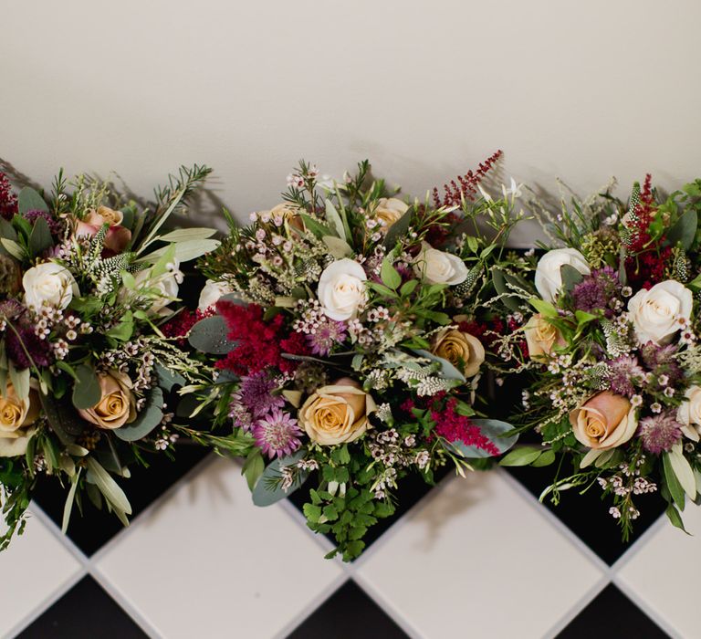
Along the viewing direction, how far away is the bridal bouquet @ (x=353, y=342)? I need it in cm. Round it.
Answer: 84
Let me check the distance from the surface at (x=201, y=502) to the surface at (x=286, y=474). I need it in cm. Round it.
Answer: 18
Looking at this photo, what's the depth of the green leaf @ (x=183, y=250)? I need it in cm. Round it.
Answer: 89
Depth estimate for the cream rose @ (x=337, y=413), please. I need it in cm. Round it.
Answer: 84
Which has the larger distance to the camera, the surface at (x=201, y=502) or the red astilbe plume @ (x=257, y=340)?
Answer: surface at (x=201, y=502)
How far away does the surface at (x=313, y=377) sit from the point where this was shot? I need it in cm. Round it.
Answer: 85
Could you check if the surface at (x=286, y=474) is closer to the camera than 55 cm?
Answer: No.
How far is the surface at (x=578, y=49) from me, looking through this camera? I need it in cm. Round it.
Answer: 81
